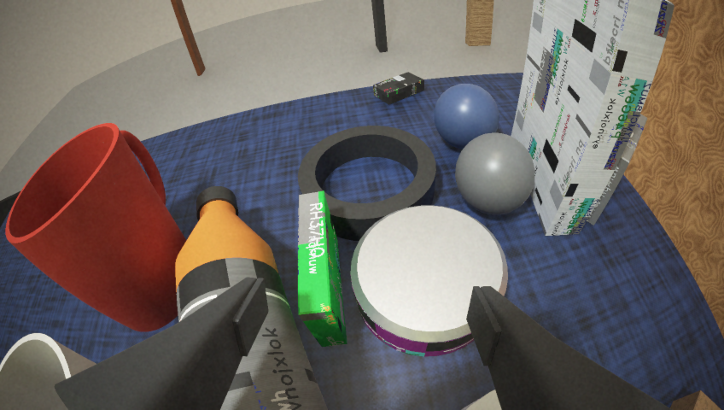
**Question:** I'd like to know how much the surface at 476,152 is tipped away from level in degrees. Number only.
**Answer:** 38

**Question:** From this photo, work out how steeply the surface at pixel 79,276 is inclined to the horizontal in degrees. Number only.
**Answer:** 88

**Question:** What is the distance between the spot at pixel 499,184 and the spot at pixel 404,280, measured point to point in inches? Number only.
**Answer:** 3.3

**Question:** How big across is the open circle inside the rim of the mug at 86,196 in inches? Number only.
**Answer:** 3.5

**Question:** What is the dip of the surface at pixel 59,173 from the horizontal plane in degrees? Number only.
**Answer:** 89

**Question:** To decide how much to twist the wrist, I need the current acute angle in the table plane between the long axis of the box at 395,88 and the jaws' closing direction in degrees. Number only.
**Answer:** 36

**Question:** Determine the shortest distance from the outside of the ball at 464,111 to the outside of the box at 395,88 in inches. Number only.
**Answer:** 2.7

